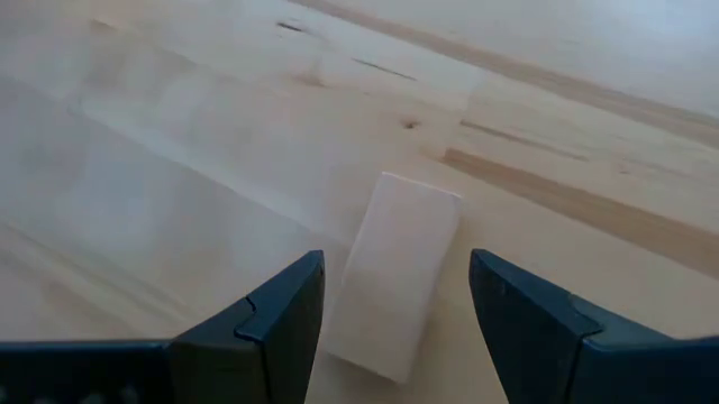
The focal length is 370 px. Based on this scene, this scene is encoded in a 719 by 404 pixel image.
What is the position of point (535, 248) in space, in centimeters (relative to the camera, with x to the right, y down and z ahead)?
(5.8, 1.6, 12.5)

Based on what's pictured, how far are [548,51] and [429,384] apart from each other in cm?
13.3

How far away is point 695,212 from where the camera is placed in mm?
121

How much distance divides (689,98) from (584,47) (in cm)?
4.1

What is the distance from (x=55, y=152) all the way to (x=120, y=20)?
70 millimetres

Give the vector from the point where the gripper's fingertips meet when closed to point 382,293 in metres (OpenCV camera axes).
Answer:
(-0.005, 0.012, 0.012)

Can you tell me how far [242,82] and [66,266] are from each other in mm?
103

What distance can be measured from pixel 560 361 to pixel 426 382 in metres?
0.064

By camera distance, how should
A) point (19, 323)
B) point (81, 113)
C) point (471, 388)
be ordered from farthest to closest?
point (81, 113), point (19, 323), point (471, 388)

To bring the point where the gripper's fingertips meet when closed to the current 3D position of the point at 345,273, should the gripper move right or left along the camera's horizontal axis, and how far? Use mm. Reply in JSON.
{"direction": "left", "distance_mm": 18}

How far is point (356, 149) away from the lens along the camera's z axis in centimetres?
14.2

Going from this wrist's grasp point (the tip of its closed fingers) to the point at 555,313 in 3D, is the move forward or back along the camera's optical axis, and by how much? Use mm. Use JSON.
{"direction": "back", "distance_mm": 43}

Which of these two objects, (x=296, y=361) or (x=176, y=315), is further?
(x=176, y=315)

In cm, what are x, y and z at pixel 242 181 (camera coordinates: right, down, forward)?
(-5.0, -0.9, 14.5)

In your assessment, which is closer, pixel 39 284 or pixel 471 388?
pixel 471 388

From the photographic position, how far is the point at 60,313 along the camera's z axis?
140 millimetres

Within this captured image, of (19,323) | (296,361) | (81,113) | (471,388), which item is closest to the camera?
(296,361)

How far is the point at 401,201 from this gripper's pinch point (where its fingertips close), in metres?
0.024

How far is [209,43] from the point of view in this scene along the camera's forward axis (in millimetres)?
165

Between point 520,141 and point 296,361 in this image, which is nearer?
point 296,361

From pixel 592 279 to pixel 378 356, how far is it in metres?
0.075

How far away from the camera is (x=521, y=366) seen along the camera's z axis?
0.077 meters

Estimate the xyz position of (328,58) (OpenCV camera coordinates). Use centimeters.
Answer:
(-1.6, -6.1, 15.5)

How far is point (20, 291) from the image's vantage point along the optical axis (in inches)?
5.68

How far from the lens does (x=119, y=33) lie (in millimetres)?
173

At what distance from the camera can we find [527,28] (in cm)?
14.7

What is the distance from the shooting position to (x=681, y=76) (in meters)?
0.134
